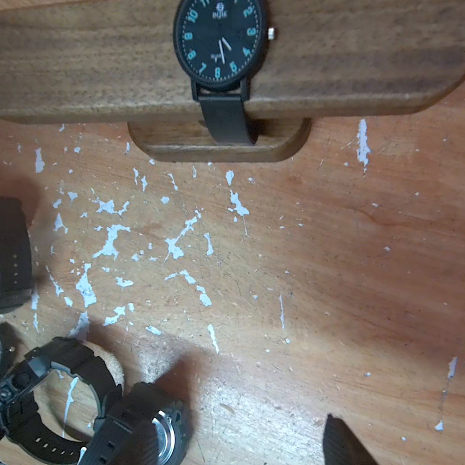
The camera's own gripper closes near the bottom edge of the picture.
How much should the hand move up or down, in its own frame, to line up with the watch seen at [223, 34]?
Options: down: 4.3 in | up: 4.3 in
up: 4.3 in
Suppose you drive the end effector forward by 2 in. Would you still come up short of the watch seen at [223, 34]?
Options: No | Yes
Yes
